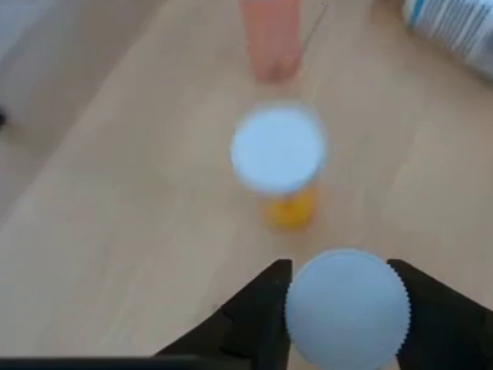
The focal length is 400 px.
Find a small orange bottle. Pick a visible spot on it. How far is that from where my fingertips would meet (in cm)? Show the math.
Where the fingertips would meet: pixel (335, 283), depth ≈ 11.0 cm
Small orange bottle: pixel (279, 60), depth ≈ 17.3 cm
Ahead = object depth - fingertip depth = 17.3 - 11.0 = 6.3 cm
Right of the fingertips ≈ -1.8 cm
Down from the fingertips ≈ -8.5 cm
Distance = √(ahead² + right² + down²) = √(6.3² + (-1.8)² + (-8.5)²) = 10.7 cm
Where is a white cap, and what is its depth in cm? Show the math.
Position in the image: (279, 140)
Edge pixels: (232, 148), (325, 148)
Apparent span = 325 - 232 = 93 px
True span ≈ 2.6 cm
Distance = focal length · true span / apparent span = 400 · 2.6 / 93 = 11.2 cm
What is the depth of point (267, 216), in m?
0.168
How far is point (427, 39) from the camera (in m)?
0.191
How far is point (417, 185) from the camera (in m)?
0.174
